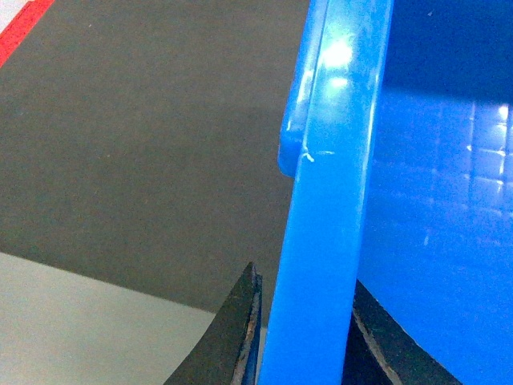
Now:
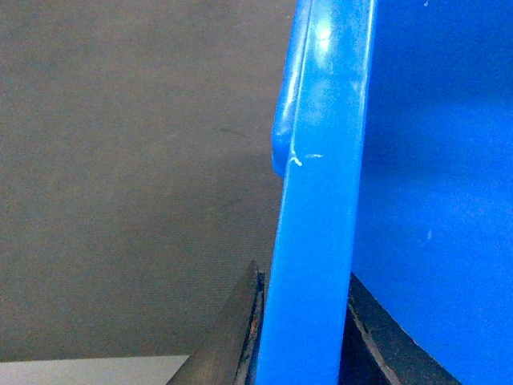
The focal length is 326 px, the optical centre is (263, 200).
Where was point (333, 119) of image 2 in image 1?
moved
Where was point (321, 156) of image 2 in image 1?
moved
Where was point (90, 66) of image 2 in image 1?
[81, 66]
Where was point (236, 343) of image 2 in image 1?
on the gripper
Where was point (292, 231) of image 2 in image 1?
moved
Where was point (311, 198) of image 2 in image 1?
moved
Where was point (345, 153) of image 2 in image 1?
moved
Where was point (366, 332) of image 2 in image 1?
on the gripper
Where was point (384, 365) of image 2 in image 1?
on the gripper
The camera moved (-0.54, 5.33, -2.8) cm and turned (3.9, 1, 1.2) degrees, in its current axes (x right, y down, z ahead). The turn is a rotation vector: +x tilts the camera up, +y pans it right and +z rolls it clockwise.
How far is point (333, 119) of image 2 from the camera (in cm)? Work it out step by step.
Same point in image 1: it moved, so can't triangulate
Estimated depth ≈ 7.1 cm
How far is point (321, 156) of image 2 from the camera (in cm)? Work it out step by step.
Same point in image 1: it moved, so can't triangulate
Estimated depth ≈ 6.8 cm
